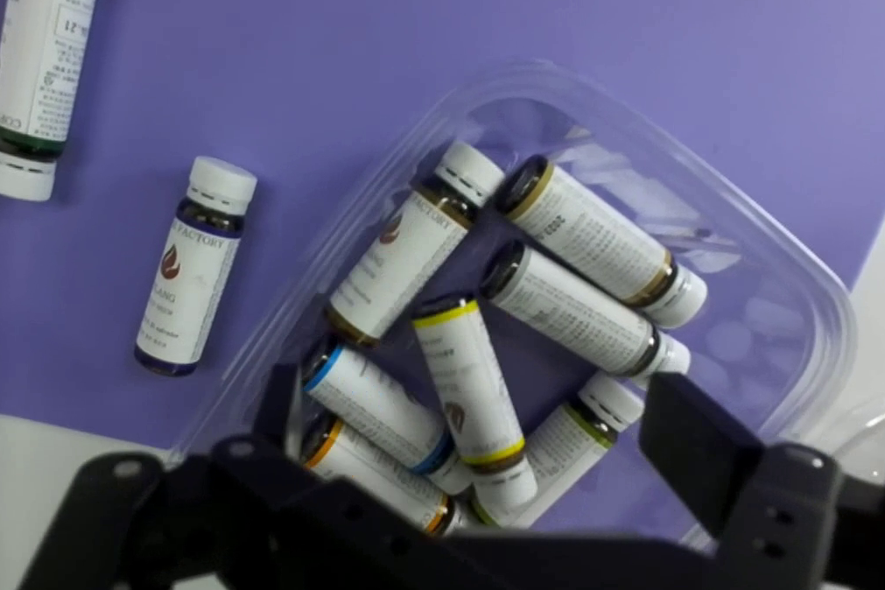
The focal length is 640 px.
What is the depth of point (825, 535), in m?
0.09
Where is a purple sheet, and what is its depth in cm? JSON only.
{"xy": [143, 52], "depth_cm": 22.2}
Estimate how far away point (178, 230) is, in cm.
22.0
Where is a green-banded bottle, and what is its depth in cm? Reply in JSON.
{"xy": [33, 77], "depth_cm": 20.3}
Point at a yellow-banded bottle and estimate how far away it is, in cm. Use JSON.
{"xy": [470, 385], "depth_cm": 21.9}
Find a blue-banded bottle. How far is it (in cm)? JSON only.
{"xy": [190, 270], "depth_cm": 22.2}
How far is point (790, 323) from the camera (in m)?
0.25
